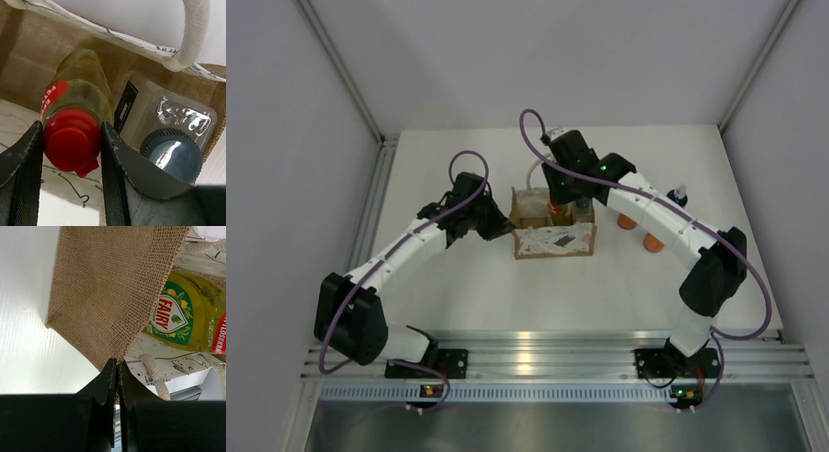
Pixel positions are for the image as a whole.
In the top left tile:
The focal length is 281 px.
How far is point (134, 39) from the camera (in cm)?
17.7
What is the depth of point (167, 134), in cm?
16.4
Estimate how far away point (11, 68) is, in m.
0.332
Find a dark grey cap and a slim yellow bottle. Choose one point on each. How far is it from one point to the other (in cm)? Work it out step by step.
Dark grey cap: pixel (171, 154), depth ≈ 16.0 cm
Slim yellow bottle: pixel (76, 91), depth ≈ 15.7 cm
Offset across the image ≈ 6.5 cm
Depth offset = 16.0 - 15.7 = 0.3 cm
Total distance = √(offset across the image² + depth offset²) = √(6.5² + 0.3²) = 6.5 cm
